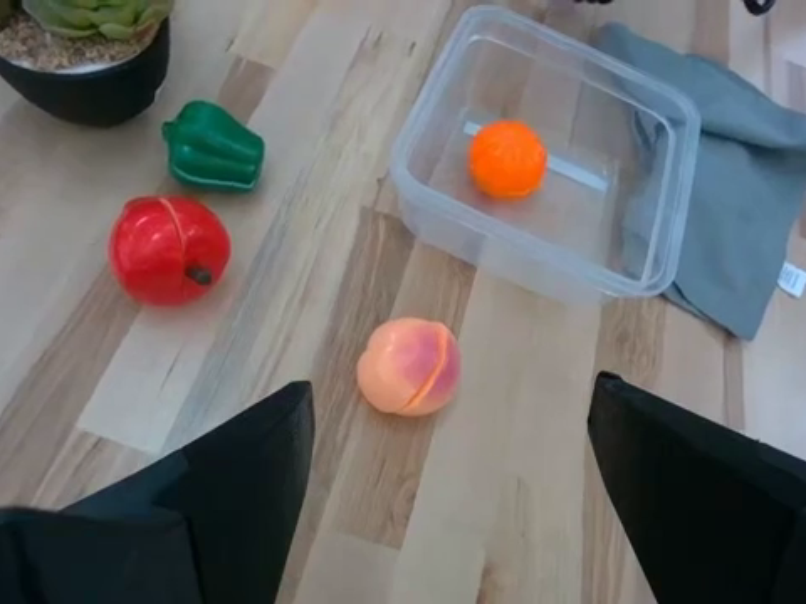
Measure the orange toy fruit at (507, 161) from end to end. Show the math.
Physical size ≈ 5.1 cm
Opposite edges: (507, 121), (507, 198)
Apparent size = 198 - 121 = 77 px
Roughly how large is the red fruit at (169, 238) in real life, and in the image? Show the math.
Physical size ≈ 5.5 cm
Opposite edges: (169, 197), (169, 304)
Apparent size = 304 - 197 = 107 px
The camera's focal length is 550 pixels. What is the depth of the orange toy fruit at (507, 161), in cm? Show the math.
Distance = focal length · physical size / apparent size = 550 · 5.1 / 77 = 36.4 cm
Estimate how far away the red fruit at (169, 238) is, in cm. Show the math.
Distance = focal length · physical size / apparent size = 550 · 5.5 / 107 = 28.3 cm
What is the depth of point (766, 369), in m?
0.36
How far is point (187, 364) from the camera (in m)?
0.29
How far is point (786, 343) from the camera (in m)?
0.38
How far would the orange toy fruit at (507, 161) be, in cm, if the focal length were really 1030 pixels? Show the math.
Distance = focal length · physical size / apparent size = 1030 · 5.1 / 77 = 68.2 cm
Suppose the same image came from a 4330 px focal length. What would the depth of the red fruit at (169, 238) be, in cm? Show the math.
Distance = focal length · physical size / apparent size = 4330 · 5.5 / 107 = 222.6 cm
